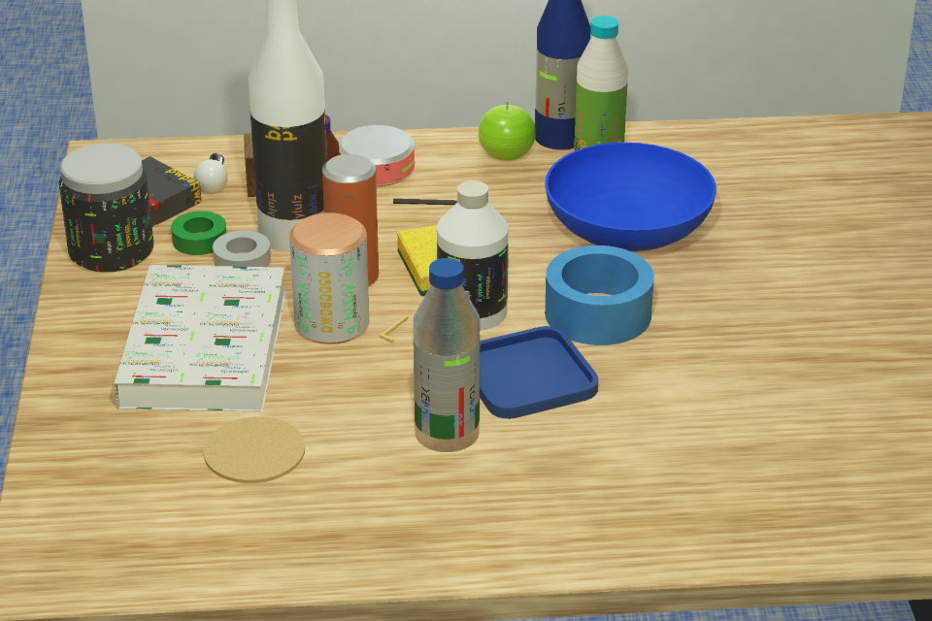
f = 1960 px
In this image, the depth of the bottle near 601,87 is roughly 2.12m.
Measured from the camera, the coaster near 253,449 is 1.78m away.
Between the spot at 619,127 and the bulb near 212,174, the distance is 0.45m.
